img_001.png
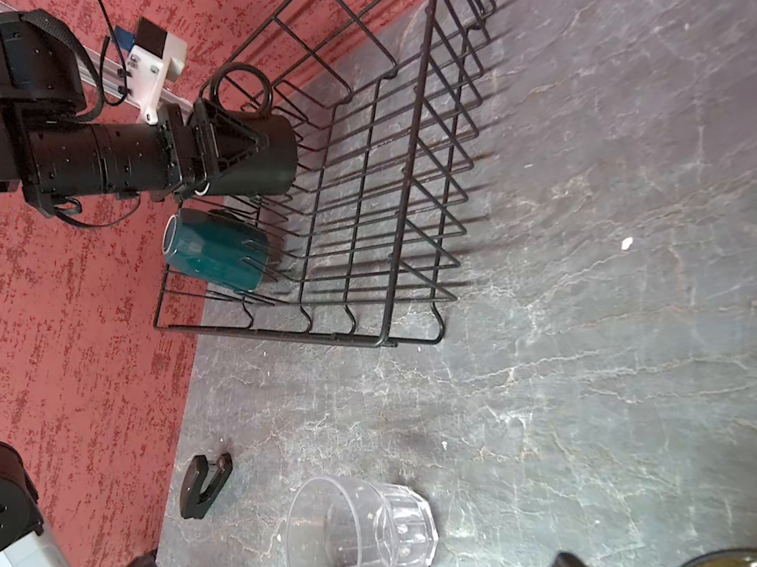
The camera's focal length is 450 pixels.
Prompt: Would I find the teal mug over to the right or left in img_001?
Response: Left

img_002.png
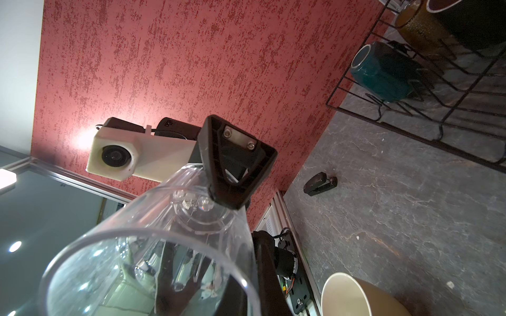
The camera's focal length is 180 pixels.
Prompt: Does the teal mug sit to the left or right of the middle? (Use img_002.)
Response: Right

